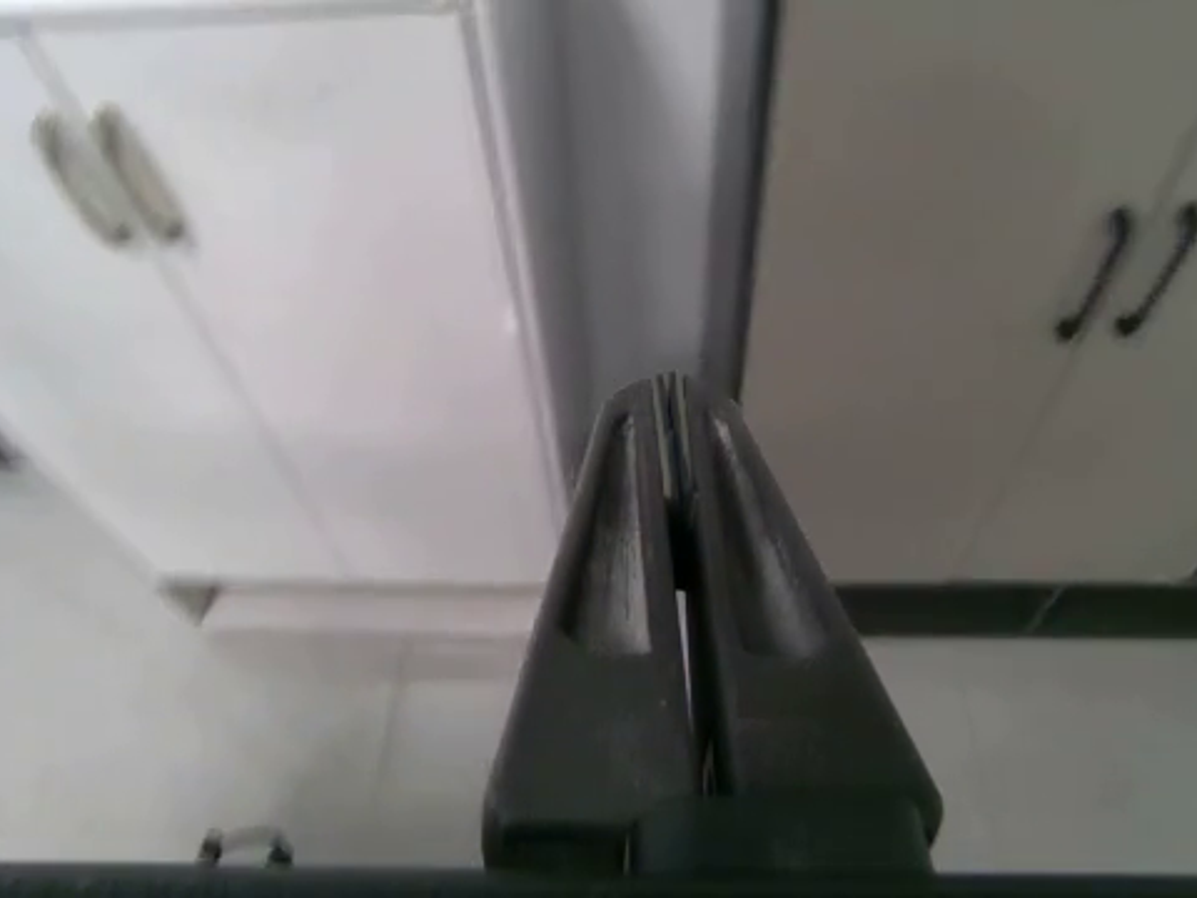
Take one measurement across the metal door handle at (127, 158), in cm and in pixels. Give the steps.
True size ≈ 11.6 cm
Edge pixels: (98, 110), (178, 239)
Size in the image = √((178 − 98)² + (239 − 110)²) = 152 px
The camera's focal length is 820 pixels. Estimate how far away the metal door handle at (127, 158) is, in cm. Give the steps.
Depth = focal length × true size ÷ size in the image = 820 × 11.6 ÷ 152 = 62.6 cm
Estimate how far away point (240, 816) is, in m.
1.013
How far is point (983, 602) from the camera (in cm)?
114.5
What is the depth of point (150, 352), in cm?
82.0
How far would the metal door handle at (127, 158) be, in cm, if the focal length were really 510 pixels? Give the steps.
Depth = focal length × true size ÷ size in the image = 510 × 11.6 ÷ 152 = 38.9 cm
